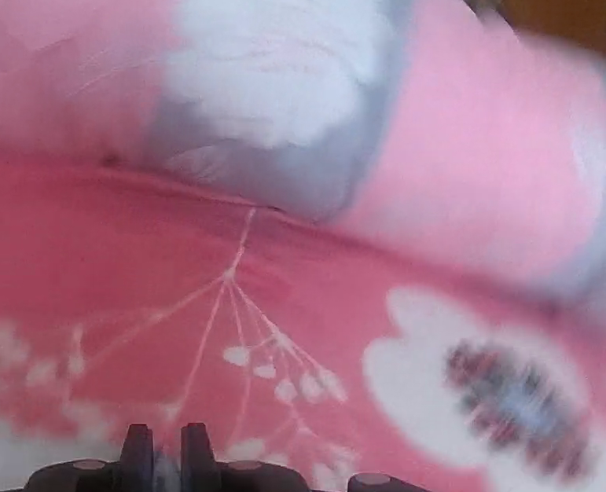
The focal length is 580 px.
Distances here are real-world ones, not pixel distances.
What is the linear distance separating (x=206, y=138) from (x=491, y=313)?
0.274m

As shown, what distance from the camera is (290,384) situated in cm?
26.6

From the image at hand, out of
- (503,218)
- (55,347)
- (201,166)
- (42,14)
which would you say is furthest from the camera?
(503,218)

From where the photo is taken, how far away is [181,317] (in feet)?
0.893

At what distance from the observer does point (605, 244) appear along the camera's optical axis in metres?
0.423

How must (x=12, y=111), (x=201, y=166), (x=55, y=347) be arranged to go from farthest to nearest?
(x=201, y=166)
(x=12, y=111)
(x=55, y=347)

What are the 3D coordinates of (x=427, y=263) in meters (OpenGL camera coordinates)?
(0.095, -0.012, -0.436)

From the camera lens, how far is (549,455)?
0.322 meters

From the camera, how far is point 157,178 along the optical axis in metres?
0.354

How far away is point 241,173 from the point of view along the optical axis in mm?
344

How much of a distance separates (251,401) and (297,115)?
158 mm

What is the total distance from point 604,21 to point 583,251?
6.606 feet

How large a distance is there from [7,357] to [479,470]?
233 mm

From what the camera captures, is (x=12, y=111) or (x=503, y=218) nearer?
(x=12, y=111)

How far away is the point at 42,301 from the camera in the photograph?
0.237 meters

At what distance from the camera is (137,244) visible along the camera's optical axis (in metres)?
0.306

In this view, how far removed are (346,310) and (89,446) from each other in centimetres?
19.5

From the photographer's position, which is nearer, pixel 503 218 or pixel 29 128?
pixel 29 128

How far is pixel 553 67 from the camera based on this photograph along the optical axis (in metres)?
0.397

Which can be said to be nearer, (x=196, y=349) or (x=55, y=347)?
(x=55, y=347)

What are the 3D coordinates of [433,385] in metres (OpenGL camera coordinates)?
(0.078, -0.078, -0.328)

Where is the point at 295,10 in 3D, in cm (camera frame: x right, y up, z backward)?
(0.1, 12.7, -30.0)

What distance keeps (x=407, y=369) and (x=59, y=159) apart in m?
0.242
